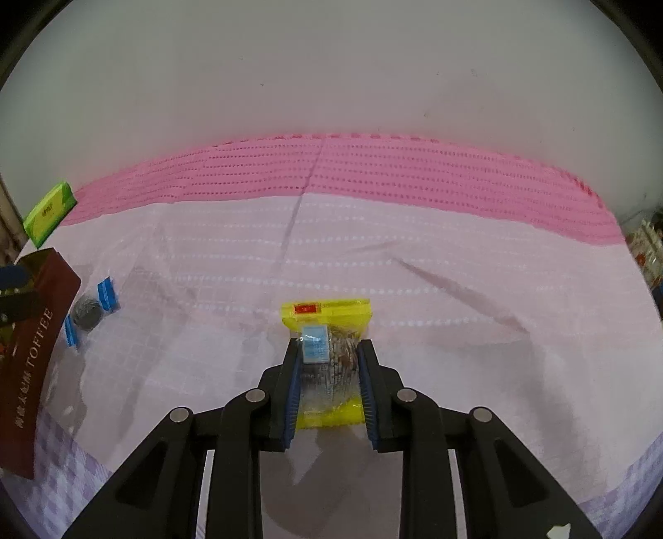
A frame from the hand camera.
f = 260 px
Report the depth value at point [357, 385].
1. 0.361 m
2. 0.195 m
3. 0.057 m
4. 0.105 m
4
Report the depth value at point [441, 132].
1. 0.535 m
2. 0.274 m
2
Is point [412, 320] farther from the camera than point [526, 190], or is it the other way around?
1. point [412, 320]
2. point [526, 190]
2
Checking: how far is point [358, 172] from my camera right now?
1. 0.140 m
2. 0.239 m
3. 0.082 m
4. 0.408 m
2
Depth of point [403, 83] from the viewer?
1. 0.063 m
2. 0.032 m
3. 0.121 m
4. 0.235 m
4
